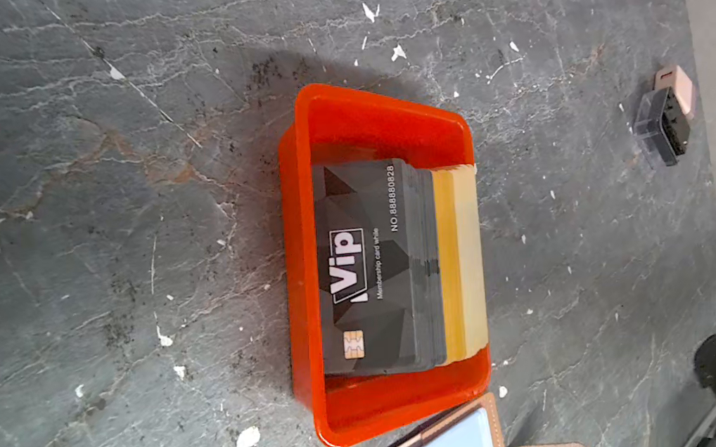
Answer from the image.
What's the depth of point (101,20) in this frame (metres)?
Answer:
0.198 m
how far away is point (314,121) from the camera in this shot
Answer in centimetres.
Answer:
20.8 cm
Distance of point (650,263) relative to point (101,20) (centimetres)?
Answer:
44.9 cm
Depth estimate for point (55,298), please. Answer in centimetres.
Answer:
18.0 cm
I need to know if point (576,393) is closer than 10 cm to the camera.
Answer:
no
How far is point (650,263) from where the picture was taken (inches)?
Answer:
16.4 in
